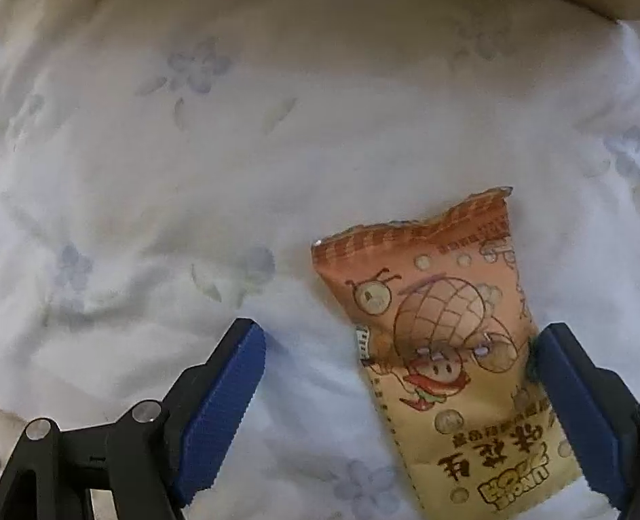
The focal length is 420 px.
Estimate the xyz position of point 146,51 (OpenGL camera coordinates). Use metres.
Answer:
(-0.064, 0.069, -0.124)

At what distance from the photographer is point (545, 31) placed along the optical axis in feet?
0.37

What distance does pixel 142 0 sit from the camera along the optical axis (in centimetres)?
12.4

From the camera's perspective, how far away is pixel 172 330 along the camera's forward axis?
12.1 centimetres

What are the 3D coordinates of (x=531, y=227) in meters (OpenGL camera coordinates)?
(0.063, 0.009, -0.113)

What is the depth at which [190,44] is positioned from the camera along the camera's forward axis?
123mm

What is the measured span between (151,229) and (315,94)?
65mm

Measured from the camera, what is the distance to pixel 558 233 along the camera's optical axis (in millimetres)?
112

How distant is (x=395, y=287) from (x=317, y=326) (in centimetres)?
2.5

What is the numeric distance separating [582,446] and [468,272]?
0.183ft

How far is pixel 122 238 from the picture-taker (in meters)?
0.12

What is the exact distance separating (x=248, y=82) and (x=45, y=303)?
104mm

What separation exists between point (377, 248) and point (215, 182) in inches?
2.05

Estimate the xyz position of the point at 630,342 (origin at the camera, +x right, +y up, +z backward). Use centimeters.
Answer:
(10.0, -3.0, -10.8)

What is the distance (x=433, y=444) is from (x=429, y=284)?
4.7 centimetres

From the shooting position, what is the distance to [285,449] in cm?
11.7

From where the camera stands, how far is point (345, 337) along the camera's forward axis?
0.383 ft

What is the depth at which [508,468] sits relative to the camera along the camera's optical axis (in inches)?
4.17
